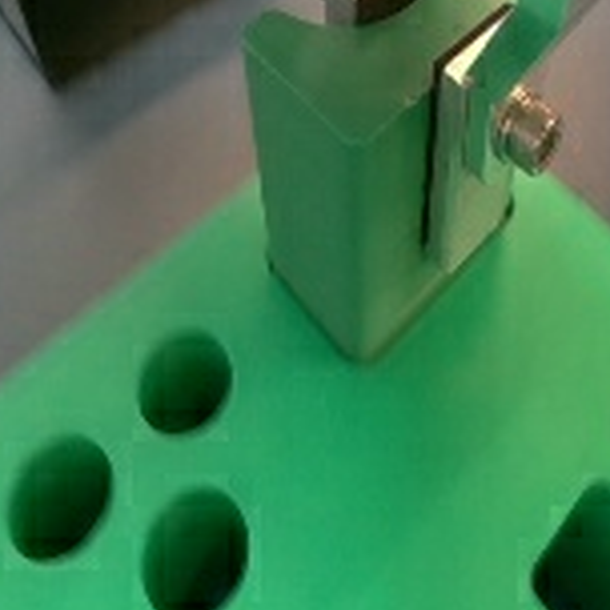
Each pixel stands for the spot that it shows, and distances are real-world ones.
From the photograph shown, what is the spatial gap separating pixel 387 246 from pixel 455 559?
0.05 metres

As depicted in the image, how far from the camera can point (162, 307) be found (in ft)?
0.53

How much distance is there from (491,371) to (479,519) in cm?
2.8

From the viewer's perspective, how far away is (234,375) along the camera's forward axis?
6.01 inches

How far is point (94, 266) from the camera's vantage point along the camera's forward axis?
232 mm

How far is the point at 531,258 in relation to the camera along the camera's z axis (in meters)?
0.16

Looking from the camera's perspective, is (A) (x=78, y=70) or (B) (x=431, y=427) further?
(A) (x=78, y=70)

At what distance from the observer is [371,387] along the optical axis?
5.97 inches

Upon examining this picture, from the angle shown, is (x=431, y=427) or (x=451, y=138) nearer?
(x=451, y=138)

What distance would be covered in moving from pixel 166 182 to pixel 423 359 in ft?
0.44

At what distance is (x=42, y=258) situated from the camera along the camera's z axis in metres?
0.23

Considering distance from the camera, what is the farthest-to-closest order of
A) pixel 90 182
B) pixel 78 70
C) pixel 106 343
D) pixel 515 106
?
pixel 78 70
pixel 90 182
pixel 106 343
pixel 515 106

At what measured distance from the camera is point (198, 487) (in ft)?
0.46

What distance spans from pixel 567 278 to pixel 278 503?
8.5cm

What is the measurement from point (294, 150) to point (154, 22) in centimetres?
18.2

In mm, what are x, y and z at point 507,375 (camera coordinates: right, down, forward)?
(49, 13, 148)

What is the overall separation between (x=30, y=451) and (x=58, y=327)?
0.08 meters

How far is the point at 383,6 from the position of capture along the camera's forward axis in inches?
5.07

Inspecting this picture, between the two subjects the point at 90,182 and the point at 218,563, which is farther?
the point at 90,182

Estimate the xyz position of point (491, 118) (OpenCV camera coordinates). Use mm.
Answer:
(34, -26, 112)

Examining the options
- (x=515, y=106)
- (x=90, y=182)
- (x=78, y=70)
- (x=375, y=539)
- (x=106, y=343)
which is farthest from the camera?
(x=78, y=70)

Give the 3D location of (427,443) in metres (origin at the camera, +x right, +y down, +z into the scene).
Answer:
(0.029, 0.024, 0.144)

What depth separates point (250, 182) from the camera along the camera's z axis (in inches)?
7.07
